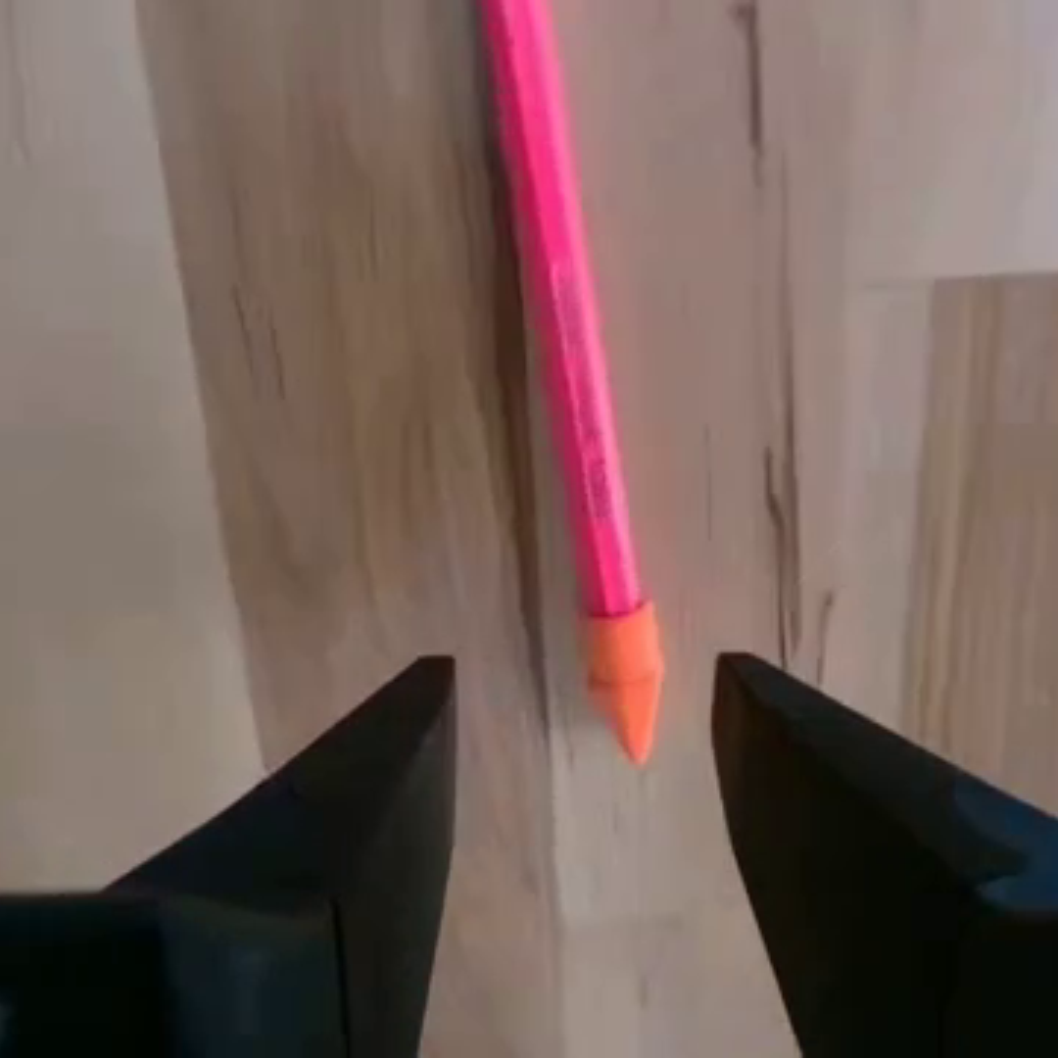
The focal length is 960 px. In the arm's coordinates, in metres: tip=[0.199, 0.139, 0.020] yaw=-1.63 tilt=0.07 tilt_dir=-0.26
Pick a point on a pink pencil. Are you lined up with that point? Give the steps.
Pink pencil: at (530, 98)
Spot straight below the gripper: (578, 603)
Gap right in the picture ≈ -0.008 m
Gap up in the picture ≈ 0.066 m
Picture right, in the arm's axes = (cos(yaw), sin(yaw)) = (cos(-1.63), sin(-1.63)) = (-0.059, -0.998)
Picture up, in the arm's axes = (-sin(yaw), cos(yaw)) = (0.998, -0.059)
Move = gap right × picture right + gap up × picture up = -0.008 × (-0.059, -0.998) + 0.066 × (0.998, -0.059) = (0.066, 0.004) m
Goal = tip + move = (0.199, 0.139) + (0.066, 0.004) = (0.265, 0.143) m
Distance to move = √(0.066² + 0.004²) = 0.066 m
Lined up (within 0.02 m)? 0.066 ≥ 0.02, so no
